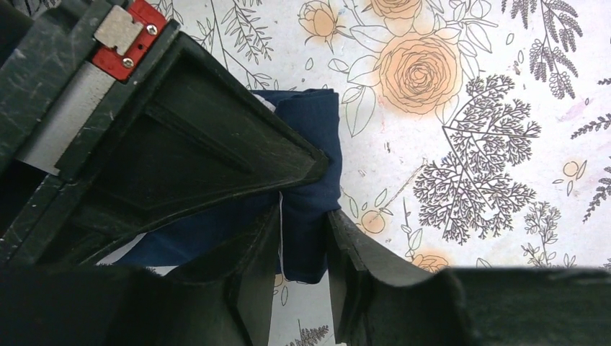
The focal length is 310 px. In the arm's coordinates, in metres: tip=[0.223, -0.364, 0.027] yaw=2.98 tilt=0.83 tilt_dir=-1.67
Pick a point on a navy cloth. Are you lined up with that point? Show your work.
Navy cloth: at (181, 241)
Where the gripper would land if it went straight down: (302, 215)
Offset right in the picture ≈ -0.063 m
Offset up in the picture ≈ -0.016 m
Picture right, in the arm's axes = (cos(yaw), sin(yaw)) = (cos(2.98), sin(2.98)) = (-0.987, 0.161)
Picture up, in the arm's axes = (-sin(yaw), cos(yaw)) = (-0.161, -0.987)
Move = offset right * picture right + offset up * picture up = -0.063 * (-0.987, 0.161) + (-0.016) * (-0.161, -0.987) = (0.065, 0.006) m
New position = tip + move = (0.223, -0.364) + (0.065, 0.006) = (0.288, -0.358) m
Distance to move = sqrt(0.065^2 + 0.006^2) = 0.065 m
Lined up (within 0.02 m)? 0.065 >= 0.02, so no
